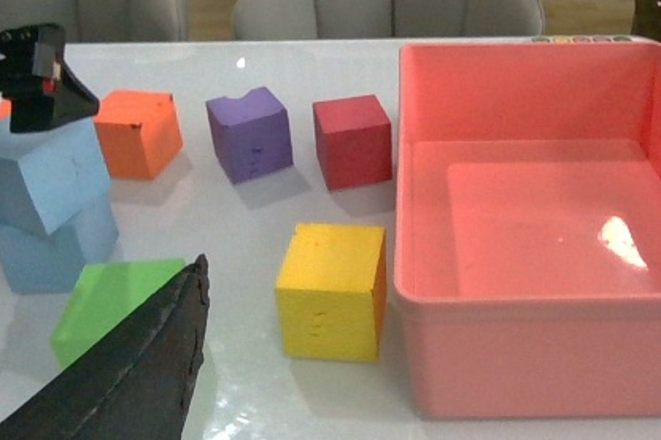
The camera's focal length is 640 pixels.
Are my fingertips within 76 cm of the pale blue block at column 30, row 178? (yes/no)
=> yes
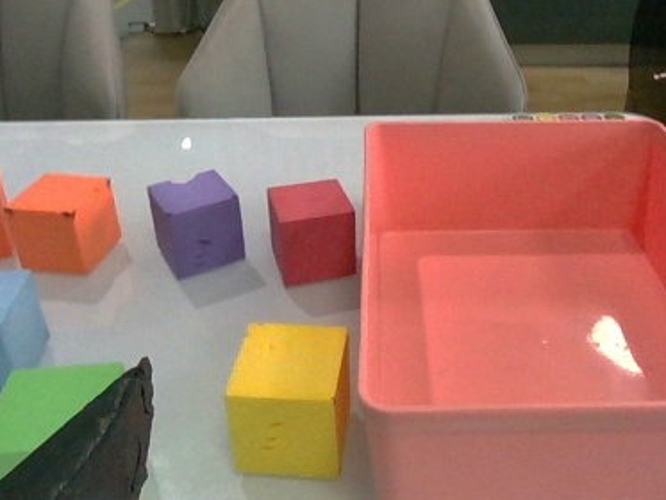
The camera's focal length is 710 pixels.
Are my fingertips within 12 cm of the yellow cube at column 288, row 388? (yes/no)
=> no
